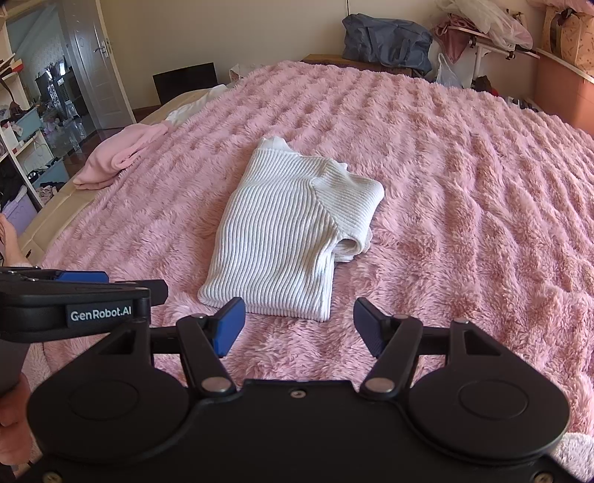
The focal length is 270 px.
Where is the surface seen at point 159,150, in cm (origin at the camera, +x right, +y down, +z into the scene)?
(-32.9, -21.0, 57.2)

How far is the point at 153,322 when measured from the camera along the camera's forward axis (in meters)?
0.298

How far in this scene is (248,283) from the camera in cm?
30.2

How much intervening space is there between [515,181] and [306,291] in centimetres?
45.3

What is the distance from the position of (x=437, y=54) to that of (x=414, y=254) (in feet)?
5.195

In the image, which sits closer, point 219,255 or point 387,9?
point 219,255

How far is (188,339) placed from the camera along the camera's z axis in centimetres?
7.2

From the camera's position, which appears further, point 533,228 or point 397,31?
point 397,31

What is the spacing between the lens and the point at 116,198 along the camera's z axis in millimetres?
481

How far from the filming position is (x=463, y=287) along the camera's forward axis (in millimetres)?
285

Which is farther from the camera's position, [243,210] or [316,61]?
[316,61]

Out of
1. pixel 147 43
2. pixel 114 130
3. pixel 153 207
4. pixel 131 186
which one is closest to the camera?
pixel 153 207

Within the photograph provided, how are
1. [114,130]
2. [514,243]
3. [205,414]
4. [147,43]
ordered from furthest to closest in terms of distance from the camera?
[114,130]
[147,43]
[514,243]
[205,414]

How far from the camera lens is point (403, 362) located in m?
0.062

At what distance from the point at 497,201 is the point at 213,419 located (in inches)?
19.25

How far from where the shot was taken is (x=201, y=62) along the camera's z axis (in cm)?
177.3

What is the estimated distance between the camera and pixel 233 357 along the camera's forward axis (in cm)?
26.9

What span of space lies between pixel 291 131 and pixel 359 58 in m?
1.156

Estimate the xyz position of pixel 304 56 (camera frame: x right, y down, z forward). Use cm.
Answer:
(4.1, -122.8, 156.9)

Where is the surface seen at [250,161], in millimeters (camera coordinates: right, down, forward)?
(-81, -129, 447)

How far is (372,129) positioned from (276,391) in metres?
0.574

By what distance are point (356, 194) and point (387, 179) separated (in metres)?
0.103

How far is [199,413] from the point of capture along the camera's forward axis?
0.152 ft
